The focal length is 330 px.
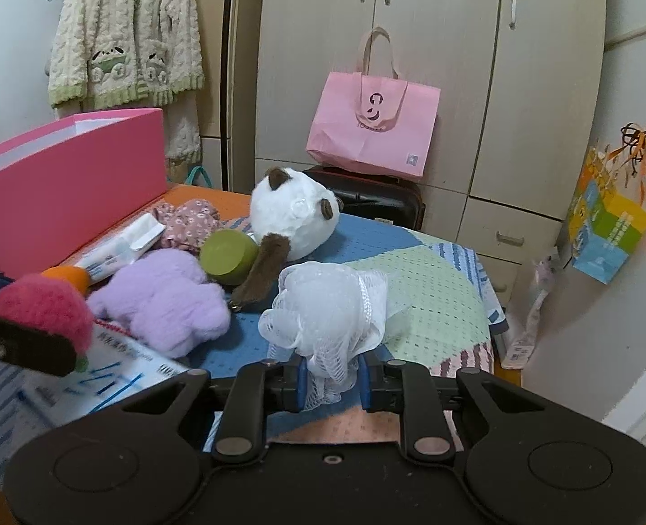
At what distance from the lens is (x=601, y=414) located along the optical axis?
1.380 ft

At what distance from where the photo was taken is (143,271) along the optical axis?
0.647 feet

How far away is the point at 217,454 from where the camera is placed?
2.09 inches

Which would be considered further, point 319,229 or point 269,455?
point 319,229

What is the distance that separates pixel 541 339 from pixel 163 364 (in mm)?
1053

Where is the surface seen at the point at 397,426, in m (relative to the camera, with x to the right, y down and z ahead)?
(0.039, 0.086, 0.159)

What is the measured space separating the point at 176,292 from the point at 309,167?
90.4 centimetres

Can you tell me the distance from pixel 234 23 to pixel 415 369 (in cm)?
127.0

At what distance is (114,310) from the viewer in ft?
0.595

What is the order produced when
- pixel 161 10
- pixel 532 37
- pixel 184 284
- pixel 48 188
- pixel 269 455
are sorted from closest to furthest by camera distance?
pixel 269 455 → pixel 184 284 → pixel 48 188 → pixel 532 37 → pixel 161 10

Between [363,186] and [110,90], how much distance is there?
80.8 centimetres

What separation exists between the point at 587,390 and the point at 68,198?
903 millimetres

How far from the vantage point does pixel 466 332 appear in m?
0.227

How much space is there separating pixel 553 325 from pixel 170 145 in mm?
1442

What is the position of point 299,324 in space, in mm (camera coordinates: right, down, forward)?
(-8, 22, 116)

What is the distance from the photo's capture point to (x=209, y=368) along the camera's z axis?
18.0 cm

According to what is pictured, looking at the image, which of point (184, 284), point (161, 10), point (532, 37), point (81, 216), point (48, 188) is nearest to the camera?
point (184, 284)

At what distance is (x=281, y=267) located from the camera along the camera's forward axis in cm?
23.1

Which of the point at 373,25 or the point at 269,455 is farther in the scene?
the point at 373,25

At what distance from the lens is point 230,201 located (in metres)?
0.383

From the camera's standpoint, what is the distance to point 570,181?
78.5cm

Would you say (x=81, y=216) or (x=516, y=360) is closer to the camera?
(x=81, y=216)

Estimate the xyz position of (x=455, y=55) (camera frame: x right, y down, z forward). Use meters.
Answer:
(0.353, -0.565, 0.735)
